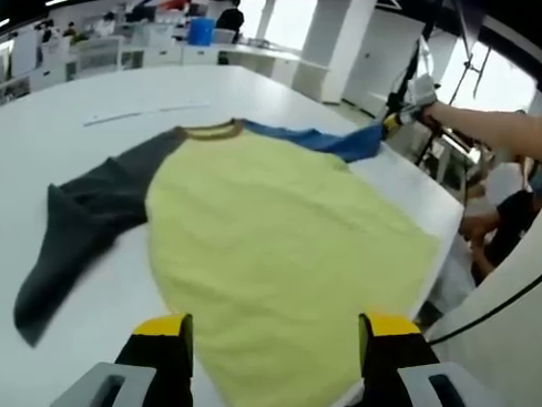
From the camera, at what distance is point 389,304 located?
0.208 m

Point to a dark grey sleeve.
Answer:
(78, 233)

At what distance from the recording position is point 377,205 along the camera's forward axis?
1.136 feet

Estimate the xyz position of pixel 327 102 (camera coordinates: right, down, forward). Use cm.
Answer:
(105.4, -191.9, 408.3)

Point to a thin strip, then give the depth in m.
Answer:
[144,112], 0.431 m

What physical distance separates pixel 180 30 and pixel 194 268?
534.5cm

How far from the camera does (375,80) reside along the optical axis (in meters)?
3.928

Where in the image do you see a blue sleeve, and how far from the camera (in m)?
(327, 140), 0.486 m

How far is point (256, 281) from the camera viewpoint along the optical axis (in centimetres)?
20.0

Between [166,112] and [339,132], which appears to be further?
[339,132]

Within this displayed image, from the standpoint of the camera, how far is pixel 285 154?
39.1cm

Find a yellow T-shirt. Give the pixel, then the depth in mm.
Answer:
[278,255], 228 mm

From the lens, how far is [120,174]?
262 millimetres

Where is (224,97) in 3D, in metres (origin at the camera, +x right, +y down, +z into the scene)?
(-0.129, -0.295, 0.597)

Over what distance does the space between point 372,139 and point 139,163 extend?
517mm

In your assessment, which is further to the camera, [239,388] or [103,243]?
[103,243]

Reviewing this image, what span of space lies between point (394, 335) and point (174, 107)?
0.557 m

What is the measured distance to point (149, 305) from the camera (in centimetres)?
15.8

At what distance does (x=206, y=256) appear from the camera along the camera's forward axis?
0.679 ft

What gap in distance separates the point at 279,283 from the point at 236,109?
45.6 centimetres
